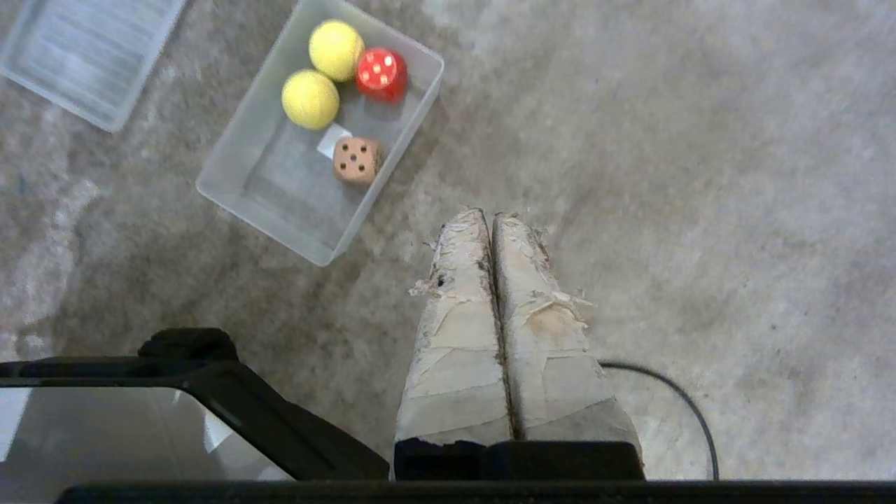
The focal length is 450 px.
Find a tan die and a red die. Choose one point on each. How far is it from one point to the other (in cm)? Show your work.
Tan die: at (357, 159), depth ≈ 52.1 cm
Red die: at (381, 73), depth ≈ 51.7 cm
Gap in the image plane ≈ 10.3 cm
Depth gap = 52.1 − 51.7 = 0.4 cm
Total distance = √(gap in the image plane² + depth gap²) = √(10.3² + 0.4²) = 10.3 cm
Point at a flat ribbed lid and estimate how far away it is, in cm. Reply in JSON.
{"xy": [88, 52], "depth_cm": 59.0}
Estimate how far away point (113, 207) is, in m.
0.59
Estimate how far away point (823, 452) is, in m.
0.56
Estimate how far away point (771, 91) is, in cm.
55.1
